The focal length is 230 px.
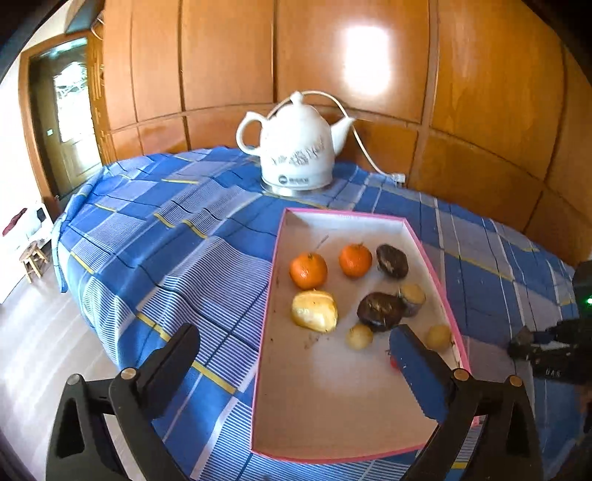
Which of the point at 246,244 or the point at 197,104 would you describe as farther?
the point at 197,104

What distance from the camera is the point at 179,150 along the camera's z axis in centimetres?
75.5

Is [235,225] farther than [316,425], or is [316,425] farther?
[235,225]

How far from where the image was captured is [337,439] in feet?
0.447

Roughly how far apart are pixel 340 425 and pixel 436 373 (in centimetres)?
12.3

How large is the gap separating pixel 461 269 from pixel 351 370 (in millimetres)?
254

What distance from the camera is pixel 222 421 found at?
15.4 centimetres

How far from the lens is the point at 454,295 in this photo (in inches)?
9.91

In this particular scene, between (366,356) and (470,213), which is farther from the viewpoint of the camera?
(470,213)

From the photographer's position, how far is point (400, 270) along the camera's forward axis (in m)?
0.249

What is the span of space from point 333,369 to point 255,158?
0.562m

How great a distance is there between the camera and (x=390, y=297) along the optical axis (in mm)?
214

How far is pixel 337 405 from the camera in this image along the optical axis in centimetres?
15.9

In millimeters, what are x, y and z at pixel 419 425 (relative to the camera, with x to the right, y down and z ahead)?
(109, 146, 136)

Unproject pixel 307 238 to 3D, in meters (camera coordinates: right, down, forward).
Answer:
(0.018, -0.027, 0.319)

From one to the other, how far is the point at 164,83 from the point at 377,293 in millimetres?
975

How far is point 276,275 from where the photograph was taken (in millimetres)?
260
